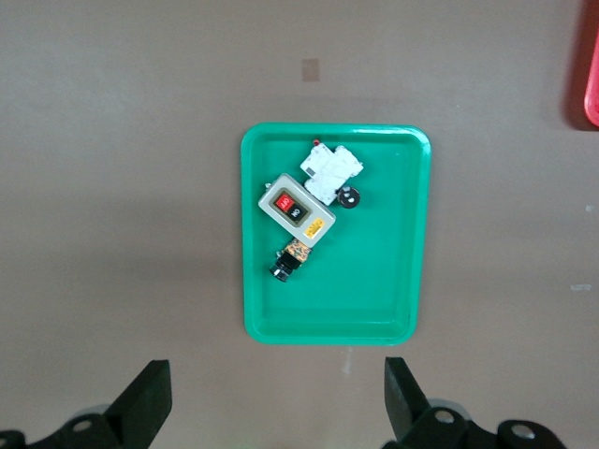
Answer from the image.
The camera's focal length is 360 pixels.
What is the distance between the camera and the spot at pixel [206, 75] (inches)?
around 20in

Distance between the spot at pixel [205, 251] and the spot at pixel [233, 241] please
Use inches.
around 2in

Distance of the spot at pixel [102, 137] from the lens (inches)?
around 21in

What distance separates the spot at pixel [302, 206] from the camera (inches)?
around 19in

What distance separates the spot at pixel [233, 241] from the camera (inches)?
around 22in

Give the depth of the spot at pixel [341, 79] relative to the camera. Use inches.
around 20in

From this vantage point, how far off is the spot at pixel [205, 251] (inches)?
around 22in

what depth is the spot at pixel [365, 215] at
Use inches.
around 22in

